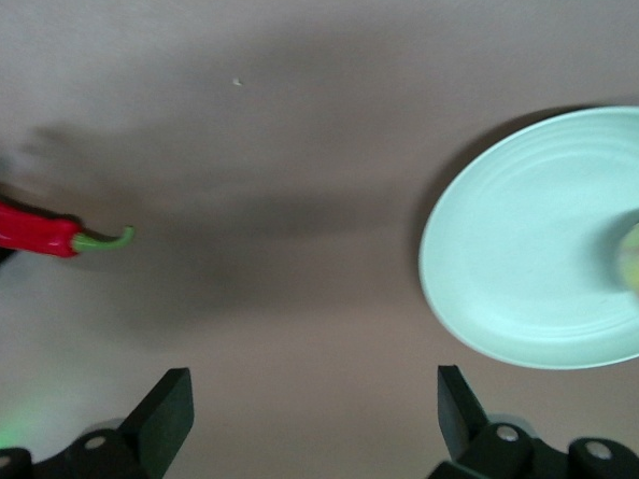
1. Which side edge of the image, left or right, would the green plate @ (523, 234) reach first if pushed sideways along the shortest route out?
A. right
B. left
A
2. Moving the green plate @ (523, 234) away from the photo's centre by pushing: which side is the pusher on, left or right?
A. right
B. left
B
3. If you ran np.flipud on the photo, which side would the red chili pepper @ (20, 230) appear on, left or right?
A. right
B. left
B
